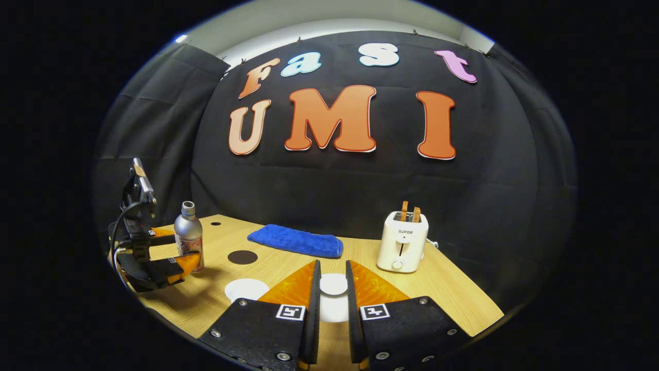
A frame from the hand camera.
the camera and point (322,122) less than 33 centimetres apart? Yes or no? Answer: no
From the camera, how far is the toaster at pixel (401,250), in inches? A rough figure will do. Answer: 14 inches
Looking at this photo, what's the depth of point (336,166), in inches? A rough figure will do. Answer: 24 inches
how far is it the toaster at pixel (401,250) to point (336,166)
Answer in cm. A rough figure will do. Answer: 40 centimetres
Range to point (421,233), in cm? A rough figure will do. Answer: 34 centimetres
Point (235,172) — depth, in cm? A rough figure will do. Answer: 76 centimetres
